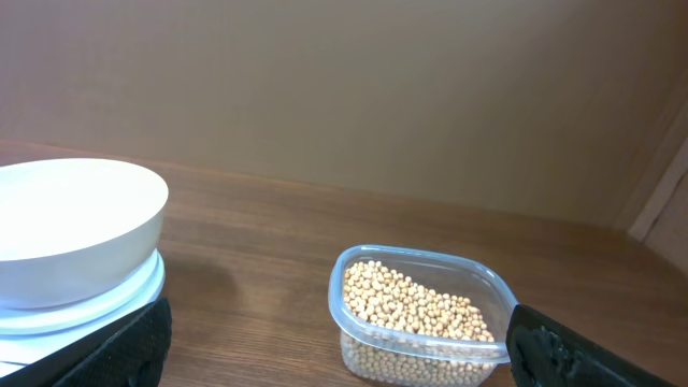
At what distance from the camera does the spot at (510, 235) appear? Report lengths in cm. I'd say 57.0 centimetres.
At what distance from the camera does the spot at (373, 212) appear? Report lengths in cm. I'd say 57.2 centimetres.
At what distance from the camera does the spot at (162, 282) appear? Report lengths in cm. I'd say 33.6 centimetres.
At what distance from the camera does the spot at (264, 158) appear? Report lengths in cm. I'd say 62.2 centimetres.
At what distance from the camera does the spot at (511, 186) appear? Report lengths in cm. I'd say 63.3 centimetres.
At what distance from the camera does the spot at (185, 326) appear? Report lengths in cm. I'd say 31.4 centimetres.
